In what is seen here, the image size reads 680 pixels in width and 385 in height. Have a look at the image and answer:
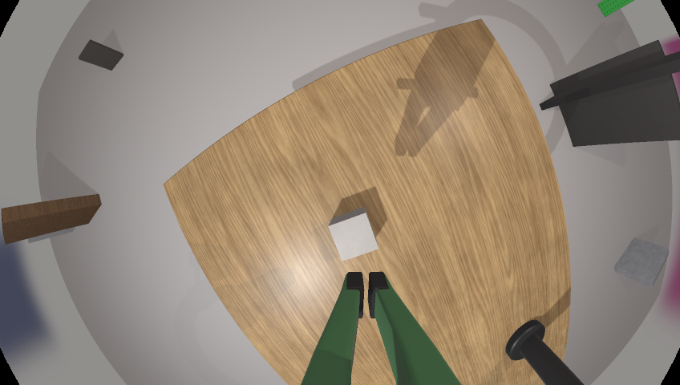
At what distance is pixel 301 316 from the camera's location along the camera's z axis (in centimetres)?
30.8

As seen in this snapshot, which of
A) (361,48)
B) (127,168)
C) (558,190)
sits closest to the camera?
(558,190)

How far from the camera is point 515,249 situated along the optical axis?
276 mm

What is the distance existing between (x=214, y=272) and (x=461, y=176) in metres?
0.384

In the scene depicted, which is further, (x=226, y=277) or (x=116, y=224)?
(x=116, y=224)

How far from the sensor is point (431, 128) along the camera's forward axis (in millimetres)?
272

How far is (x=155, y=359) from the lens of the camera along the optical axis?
1.364 metres

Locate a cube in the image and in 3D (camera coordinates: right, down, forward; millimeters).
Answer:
[353,234], at (14, 45, 247)

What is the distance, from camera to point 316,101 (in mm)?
279

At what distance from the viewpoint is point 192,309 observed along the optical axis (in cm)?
122.7

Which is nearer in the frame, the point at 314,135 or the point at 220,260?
the point at 314,135

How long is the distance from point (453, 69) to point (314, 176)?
24.0 cm

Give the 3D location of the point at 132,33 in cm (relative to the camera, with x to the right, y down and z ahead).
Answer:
(-179.7, -138.0, 108.7)

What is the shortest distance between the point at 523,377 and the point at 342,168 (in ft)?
2.066

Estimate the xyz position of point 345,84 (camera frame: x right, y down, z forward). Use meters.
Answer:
(0.007, -0.137, 0.274)

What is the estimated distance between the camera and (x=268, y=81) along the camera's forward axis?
1.061m

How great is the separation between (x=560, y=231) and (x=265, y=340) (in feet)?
1.746

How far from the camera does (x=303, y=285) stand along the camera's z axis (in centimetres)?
30.2
